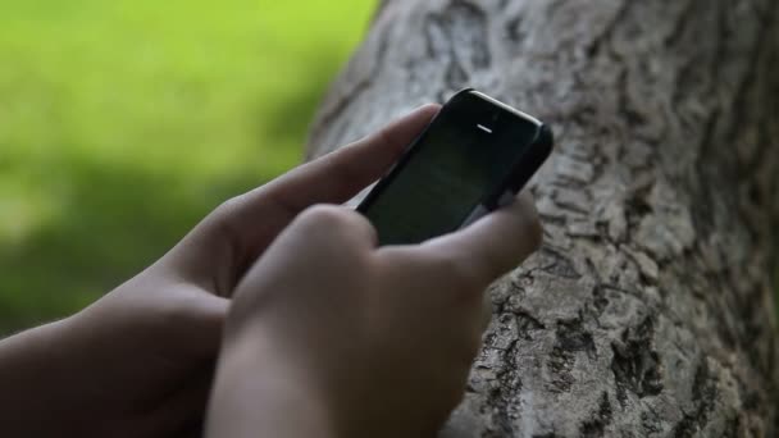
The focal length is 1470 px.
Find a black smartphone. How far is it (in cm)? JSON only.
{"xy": [458, 170], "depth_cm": 77.1}
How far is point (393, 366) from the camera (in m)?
0.68
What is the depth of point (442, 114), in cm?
78.3
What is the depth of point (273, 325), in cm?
67.3
